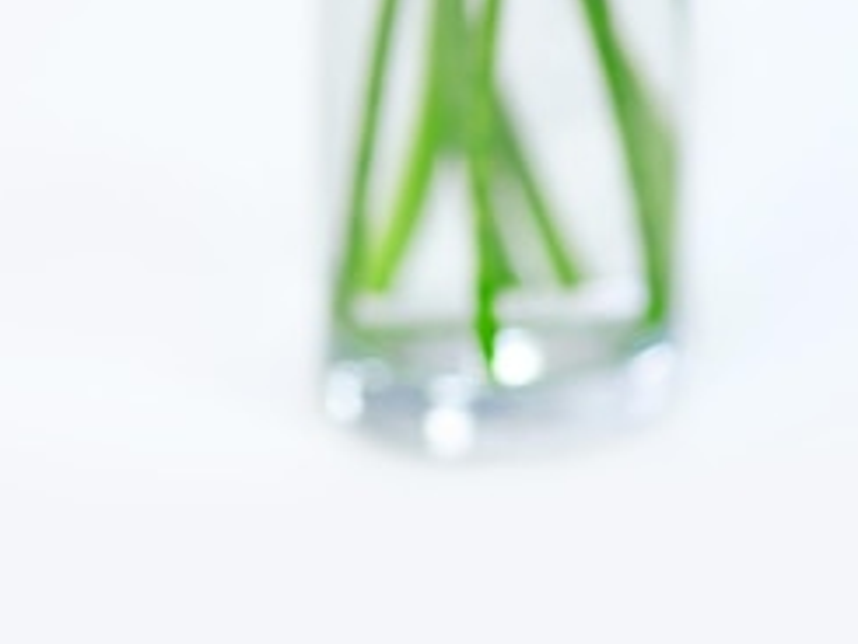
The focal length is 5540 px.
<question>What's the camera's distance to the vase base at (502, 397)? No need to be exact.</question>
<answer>around 99 centimetres</answer>
